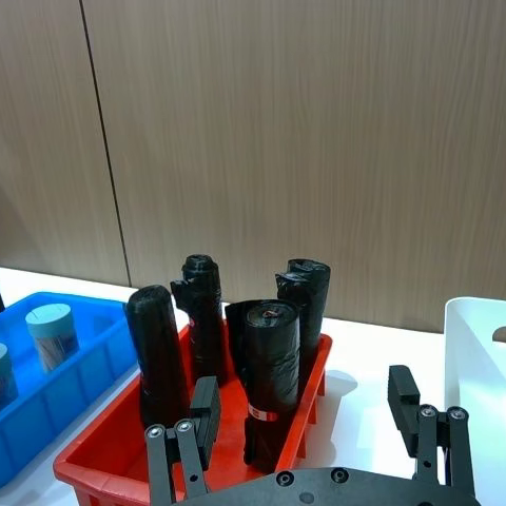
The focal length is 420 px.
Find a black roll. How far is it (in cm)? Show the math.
Location: (150, 313)
Edge pixels: (138, 359), (179, 353)
Size in pixels = √((179 − 138)² + (359 − 353)²) = 41 px
True size ≈ 3.6 cm
Distance from the camera = focal length × true size ÷ size in pixels = 420 × 3.6 ÷ 41 = 36.9 cm
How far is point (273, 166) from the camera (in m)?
0.600
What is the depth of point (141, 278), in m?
0.750
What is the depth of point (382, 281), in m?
0.611
